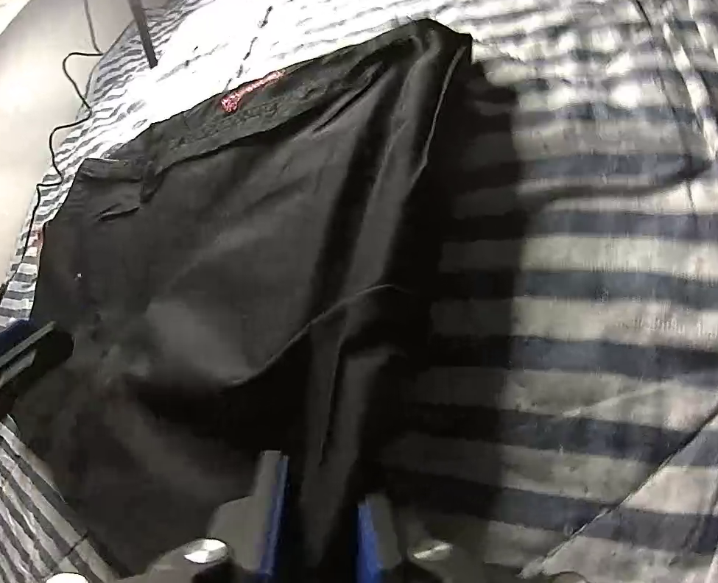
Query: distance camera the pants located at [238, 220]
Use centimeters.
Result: approx. 17.4 cm
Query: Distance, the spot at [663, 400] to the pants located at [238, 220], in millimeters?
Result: approx. 160 mm
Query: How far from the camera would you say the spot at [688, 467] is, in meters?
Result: approx. 0.082 m
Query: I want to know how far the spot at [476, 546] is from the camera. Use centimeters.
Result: approx. 10.2 cm
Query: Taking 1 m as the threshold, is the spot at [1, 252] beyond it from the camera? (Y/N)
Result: N
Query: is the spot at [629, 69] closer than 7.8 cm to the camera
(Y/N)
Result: N
